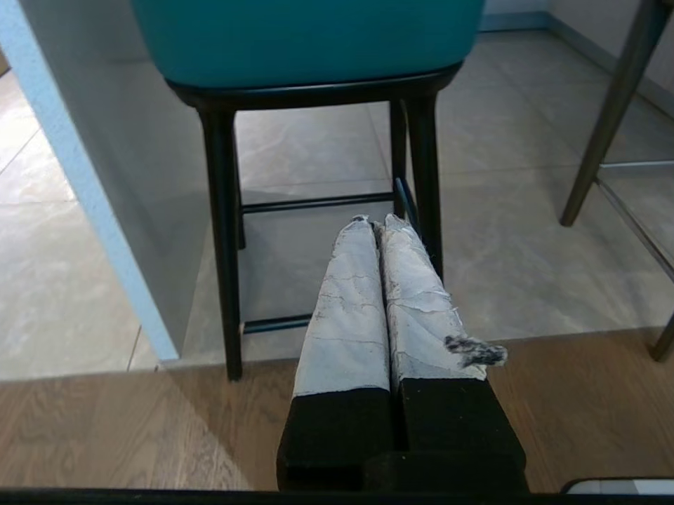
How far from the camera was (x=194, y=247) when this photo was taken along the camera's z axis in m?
1.077

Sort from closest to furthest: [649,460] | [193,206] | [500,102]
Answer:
[649,460] → [193,206] → [500,102]

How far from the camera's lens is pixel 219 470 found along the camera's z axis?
76.3 centimetres

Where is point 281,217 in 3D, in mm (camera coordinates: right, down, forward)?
(-152, -98, 1266)

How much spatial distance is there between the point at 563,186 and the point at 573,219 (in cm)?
20.0

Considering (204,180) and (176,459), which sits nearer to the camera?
(176,459)

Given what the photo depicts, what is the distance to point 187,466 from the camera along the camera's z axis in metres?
0.766

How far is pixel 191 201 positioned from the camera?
1077mm

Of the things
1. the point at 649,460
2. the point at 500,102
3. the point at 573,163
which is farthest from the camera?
the point at 500,102

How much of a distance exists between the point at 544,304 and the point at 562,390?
21.6cm

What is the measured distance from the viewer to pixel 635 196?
1295 mm

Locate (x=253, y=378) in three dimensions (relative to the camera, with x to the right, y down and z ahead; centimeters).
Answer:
(-16.5, 24.8, 89.4)

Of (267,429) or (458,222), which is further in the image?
(458,222)

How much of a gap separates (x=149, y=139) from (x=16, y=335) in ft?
1.773

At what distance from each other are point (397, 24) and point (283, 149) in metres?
1.094

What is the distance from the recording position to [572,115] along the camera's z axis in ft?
5.470

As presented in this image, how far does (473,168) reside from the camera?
1426 millimetres

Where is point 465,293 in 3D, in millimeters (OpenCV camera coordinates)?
(292, 93, 1040)

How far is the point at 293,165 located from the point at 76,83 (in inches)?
35.64

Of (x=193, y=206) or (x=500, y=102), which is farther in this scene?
(x=500, y=102)

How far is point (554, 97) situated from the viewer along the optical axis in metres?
1.778

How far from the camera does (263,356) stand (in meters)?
0.932

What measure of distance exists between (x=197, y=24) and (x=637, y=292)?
3.439ft
